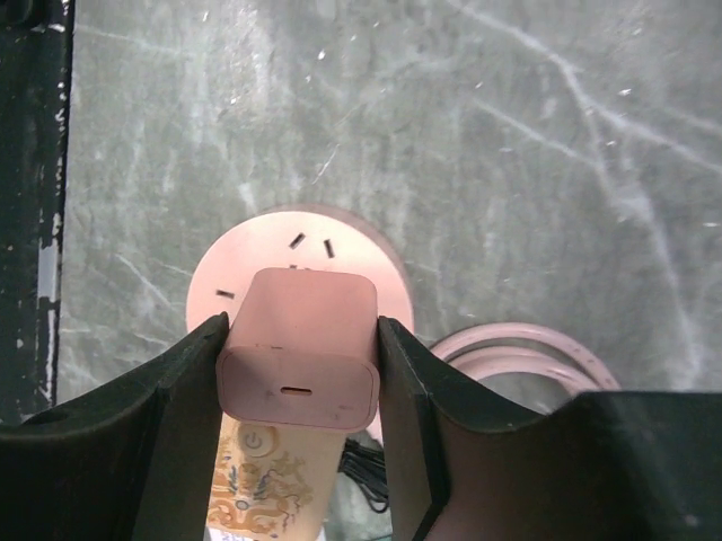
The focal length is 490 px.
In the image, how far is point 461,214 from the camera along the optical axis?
0.22 meters

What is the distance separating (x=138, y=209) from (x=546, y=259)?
195 mm

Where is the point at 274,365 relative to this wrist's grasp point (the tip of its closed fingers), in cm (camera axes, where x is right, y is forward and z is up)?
(-0.5, -2.4, -0.6)

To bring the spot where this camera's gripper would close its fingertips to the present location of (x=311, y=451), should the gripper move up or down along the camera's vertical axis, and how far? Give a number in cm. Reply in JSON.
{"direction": "down", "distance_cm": 4.0}

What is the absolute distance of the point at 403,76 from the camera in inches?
8.32

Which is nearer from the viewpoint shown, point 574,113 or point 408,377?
point 408,377

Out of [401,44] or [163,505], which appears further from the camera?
[401,44]

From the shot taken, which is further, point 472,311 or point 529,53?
point 472,311

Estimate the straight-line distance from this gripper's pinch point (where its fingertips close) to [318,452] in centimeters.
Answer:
4.1

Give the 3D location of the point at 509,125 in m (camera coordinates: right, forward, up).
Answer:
(0.063, 0.213, 0.062)

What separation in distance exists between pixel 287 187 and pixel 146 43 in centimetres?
9.2

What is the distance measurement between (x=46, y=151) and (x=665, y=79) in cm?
28.0

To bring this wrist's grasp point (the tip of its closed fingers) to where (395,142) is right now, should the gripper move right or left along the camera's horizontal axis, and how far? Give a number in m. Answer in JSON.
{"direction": "right", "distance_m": 0.032}

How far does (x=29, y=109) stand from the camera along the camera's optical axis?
0.740 feet

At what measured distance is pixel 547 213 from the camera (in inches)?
8.67

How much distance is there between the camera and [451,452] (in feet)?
0.20

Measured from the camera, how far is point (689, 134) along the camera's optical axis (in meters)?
0.21

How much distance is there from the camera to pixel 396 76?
0.694 feet

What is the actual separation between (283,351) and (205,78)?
0.15 m

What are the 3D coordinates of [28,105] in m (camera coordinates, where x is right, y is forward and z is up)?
(-0.162, 0.225, 0.081)

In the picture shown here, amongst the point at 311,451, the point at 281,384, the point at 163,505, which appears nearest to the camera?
the point at 163,505

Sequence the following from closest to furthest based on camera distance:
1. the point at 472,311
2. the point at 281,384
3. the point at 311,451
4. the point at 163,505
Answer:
the point at 163,505 < the point at 281,384 < the point at 311,451 < the point at 472,311

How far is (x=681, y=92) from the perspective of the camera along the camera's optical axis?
0.673 feet

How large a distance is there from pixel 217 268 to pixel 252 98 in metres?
0.08

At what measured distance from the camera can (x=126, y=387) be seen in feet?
0.29

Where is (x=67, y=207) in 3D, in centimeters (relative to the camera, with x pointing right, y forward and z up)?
(-15.0, 23.7, 3.2)

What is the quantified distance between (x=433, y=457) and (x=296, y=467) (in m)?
0.10
